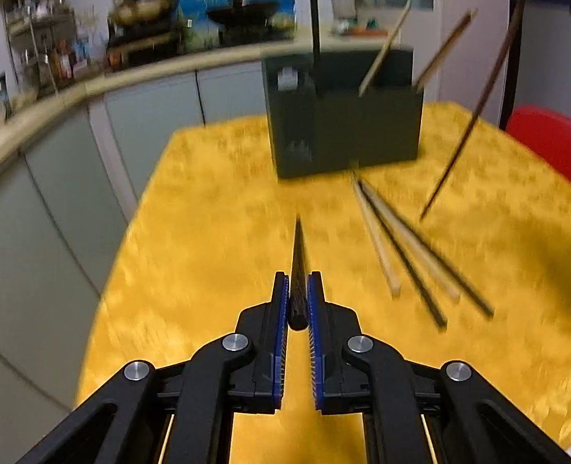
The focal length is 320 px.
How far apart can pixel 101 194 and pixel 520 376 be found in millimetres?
1277

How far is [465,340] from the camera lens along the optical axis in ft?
0.692

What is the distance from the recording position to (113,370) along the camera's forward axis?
0.216 meters

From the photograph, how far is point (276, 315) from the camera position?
9.0 centimetres

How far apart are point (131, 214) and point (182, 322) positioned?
1.178 m

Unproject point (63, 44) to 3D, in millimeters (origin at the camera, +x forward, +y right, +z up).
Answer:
(1005, -1069, 845)

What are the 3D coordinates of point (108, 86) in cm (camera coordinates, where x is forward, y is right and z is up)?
(90.5, -63.9, 50.2)

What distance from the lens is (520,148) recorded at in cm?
45.0

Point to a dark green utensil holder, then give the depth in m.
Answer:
(352, 126), 0.380 m

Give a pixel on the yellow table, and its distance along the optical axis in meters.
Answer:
[219,229], 0.354 meters

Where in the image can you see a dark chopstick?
(299,249)

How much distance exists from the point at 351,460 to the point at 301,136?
345 mm

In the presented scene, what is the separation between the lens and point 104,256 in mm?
1021

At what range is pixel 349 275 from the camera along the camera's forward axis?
11.11 inches

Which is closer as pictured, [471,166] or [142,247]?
[142,247]

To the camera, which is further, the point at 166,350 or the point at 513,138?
the point at 513,138

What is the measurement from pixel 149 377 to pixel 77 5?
1.847 metres

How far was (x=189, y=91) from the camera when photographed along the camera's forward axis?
3.238ft

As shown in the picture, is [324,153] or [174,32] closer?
[324,153]

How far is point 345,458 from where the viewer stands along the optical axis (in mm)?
159

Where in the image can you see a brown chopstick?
[476, 118]
